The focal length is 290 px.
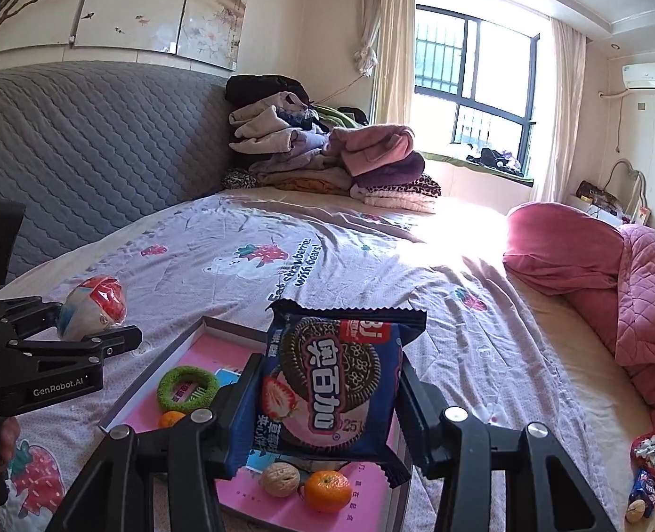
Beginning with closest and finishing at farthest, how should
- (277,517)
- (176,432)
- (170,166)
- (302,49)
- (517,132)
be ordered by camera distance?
(176,432)
(277,517)
(170,166)
(302,49)
(517,132)

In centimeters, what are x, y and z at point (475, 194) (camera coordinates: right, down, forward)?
(142.8, -71.2, 249.0)

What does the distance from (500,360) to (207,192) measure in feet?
4.065

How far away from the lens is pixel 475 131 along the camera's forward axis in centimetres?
280.4

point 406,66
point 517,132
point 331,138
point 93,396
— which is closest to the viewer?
point 93,396

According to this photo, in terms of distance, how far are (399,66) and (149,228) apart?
2368 mm

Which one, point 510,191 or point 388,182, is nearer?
point 388,182

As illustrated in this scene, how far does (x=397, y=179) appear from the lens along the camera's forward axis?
3.664ft

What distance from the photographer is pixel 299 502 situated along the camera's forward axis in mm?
192

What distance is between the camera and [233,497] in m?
0.186

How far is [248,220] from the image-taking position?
2.565 feet

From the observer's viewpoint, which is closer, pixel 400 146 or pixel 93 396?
pixel 93 396

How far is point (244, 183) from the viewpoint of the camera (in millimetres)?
1260

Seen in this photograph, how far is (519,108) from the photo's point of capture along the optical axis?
8.143 ft

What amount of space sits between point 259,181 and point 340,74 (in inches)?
70.15

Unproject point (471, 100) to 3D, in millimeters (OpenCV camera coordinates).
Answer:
(1650, -1950, 2650)

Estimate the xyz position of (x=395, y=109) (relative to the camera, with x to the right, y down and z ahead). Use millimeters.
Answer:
(583, -1365, 2197)

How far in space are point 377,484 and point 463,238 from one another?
0.797 metres

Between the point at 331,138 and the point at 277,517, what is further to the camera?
the point at 331,138

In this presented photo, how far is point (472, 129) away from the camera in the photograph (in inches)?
110.41

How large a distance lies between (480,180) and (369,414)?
2.899 metres

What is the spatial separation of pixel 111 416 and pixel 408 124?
2.673m

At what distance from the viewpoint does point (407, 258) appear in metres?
0.667
